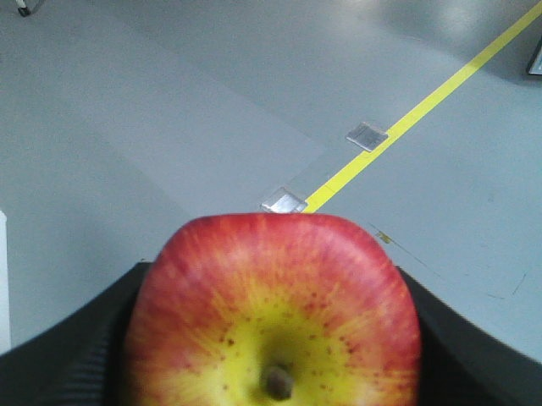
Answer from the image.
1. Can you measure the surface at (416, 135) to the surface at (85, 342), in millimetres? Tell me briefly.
The distance separating the surface at (416, 135) and the surface at (85, 342) is roughly 1594 millimetres.
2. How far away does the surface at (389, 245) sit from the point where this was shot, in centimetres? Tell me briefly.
The surface at (389, 245) appears at a camera distance of 126.2 centimetres.
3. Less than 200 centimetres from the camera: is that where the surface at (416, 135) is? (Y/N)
Y
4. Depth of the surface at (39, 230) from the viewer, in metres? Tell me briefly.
From the lens, the surface at (39, 230) is about 1.363 metres away.
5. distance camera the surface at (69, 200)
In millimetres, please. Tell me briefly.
Looking through the camera, the surface at (69, 200) is about 1437 millimetres away.
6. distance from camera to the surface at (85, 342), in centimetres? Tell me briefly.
Relative to the camera, the surface at (85, 342) sits at a depth of 7.7 centimetres.
